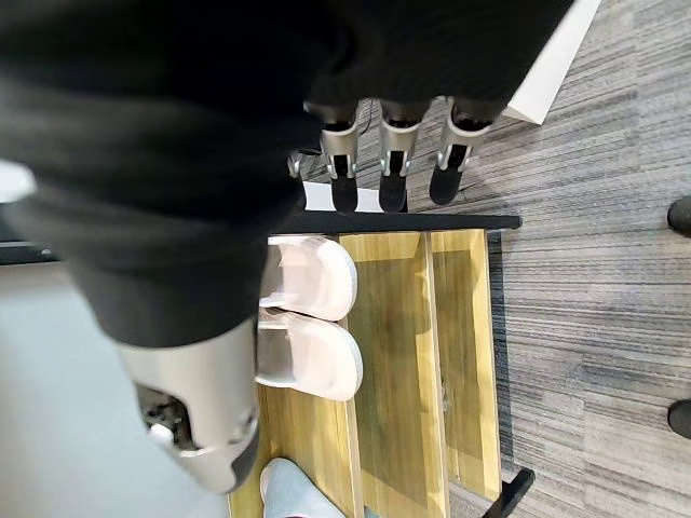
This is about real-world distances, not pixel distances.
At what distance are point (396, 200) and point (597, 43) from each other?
0.56 metres

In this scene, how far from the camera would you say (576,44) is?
49.7 cm

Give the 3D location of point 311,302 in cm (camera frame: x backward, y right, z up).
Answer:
(-36.0, -1.8, -2.8)

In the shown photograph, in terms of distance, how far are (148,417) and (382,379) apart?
19.96 inches

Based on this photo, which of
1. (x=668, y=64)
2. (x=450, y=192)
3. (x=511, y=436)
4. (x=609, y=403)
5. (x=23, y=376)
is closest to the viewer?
(x=450, y=192)

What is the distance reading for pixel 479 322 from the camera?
1.905 ft

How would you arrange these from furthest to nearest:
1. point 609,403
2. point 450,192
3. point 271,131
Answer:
1. point 609,403
2. point 450,192
3. point 271,131

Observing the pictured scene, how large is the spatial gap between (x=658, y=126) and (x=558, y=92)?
0.483 ft

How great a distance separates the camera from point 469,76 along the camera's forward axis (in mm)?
63

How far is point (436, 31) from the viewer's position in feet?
0.17

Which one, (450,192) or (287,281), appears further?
(287,281)

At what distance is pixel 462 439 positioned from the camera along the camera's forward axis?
62.3 centimetres

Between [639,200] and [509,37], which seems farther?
[639,200]

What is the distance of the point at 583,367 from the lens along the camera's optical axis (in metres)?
0.55

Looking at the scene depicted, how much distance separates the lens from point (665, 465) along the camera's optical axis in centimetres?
47.6

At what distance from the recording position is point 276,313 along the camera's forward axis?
16.16 inches

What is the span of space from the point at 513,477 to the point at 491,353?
273 millimetres

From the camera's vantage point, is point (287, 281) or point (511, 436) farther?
point (511, 436)

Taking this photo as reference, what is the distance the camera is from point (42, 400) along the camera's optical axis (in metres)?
0.35

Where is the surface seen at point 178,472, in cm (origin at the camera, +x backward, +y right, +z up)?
(-45.1, -19.9, -26.0)

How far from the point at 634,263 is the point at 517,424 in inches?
13.58

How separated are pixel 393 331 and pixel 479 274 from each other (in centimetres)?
19.0

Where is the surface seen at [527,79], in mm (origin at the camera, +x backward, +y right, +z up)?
(-472, 280, 278)
